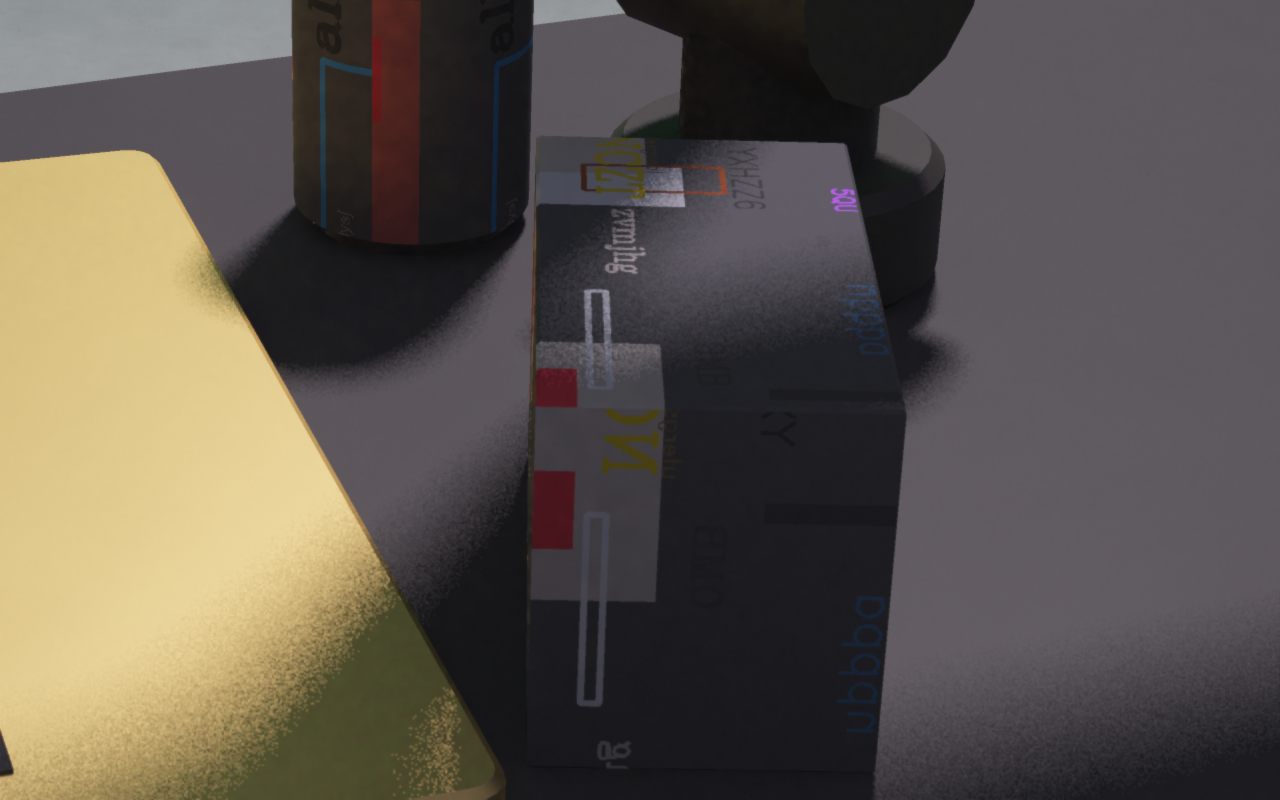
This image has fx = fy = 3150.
<question>How much farther than the surface at x=174, y=565 is the surface at x=750, y=87 from the camera? Report lengths in cm. Roughly is fine. Reply in plain English.</question>
<answer>It's 13 cm farther away.</answer>
<question>The box at x=707, y=459 vs the surface at x=47, y=459: is the first one farther from the camera?</question>
<answer>no</answer>
<question>Depth reading at the surface at x=438, y=607? Report lengths in cm. Roughly is fine. Reply in plain English.</question>
<answer>Roughly 68 cm from the viewpoint.</answer>
<question>Looking at this photo, what's the depth of the surface at x=93, y=753? Report lengths in cm. Roughly is fine. Reply in plain English.</question>
<answer>Roughly 61 cm.</answer>
<question>distance from camera to the surface at x=729, y=173? Report lengths in cm. Roughly is fine. Reply in plain English.</question>
<answer>Around 69 cm.</answer>
<question>How far away from the viewer does the surface at x=557, y=534 sit? Report lengths in cm. Roughly is fine. Reply in plain English.</question>
<answer>60 cm or so.</answer>
<question>Determine the distance from the box at x=707, y=459 to the surface at x=93, y=753. Report lengths in cm. Roughly is fine. Reply in plain English.</question>
<answer>That's roughly 13 cm.</answer>
